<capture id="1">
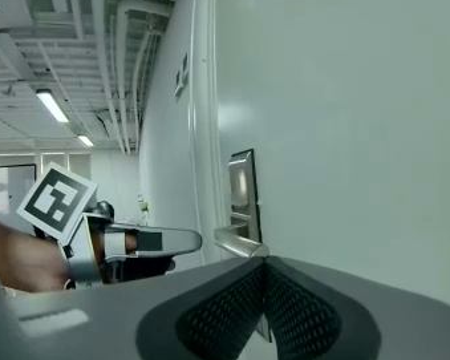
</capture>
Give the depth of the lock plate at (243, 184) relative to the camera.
0.324 meters.

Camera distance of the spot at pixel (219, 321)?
0.078 meters.

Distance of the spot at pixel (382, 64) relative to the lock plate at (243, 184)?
0.252 meters.

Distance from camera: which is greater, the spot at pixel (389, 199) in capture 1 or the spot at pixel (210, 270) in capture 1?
The spot at pixel (389, 199) in capture 1.

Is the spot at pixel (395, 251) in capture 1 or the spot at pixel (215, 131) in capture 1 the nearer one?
The spot at pixel (395, 251) in capture 1.

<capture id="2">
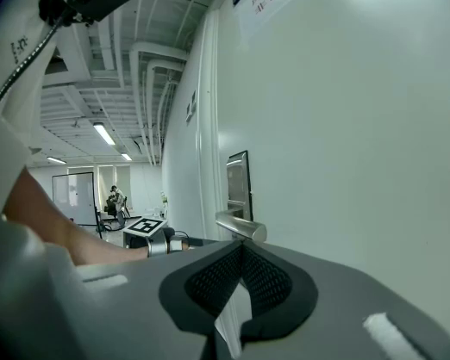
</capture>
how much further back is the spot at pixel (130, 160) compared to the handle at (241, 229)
3.574 meters.

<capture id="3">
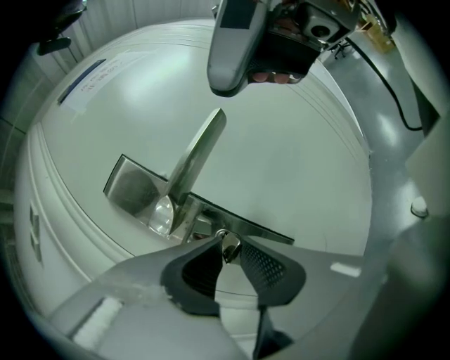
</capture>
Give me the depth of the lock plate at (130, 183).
0.119 meters.

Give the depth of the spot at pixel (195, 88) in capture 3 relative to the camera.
0.171 meters.

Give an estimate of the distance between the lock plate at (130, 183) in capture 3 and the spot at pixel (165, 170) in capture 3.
0.054 meters.

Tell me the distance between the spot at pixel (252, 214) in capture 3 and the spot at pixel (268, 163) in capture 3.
0.092 meters.

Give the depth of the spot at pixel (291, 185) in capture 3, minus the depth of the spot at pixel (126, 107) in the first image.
-2.382 meters.

